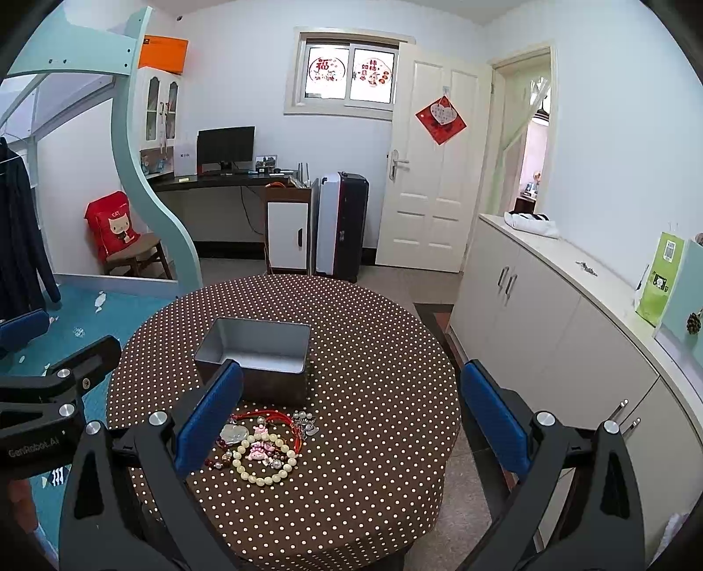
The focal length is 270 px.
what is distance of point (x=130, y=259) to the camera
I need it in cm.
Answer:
131.8 centimeters.
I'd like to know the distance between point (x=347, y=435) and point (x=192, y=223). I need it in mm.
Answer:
2590 millimeters.
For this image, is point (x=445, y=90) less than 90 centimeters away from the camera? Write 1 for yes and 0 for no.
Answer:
0
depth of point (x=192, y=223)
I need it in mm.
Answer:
2240 millimeters.
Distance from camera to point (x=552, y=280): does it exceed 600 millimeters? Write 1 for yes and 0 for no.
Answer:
1
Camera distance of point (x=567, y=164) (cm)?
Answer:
102.3 centimeters.
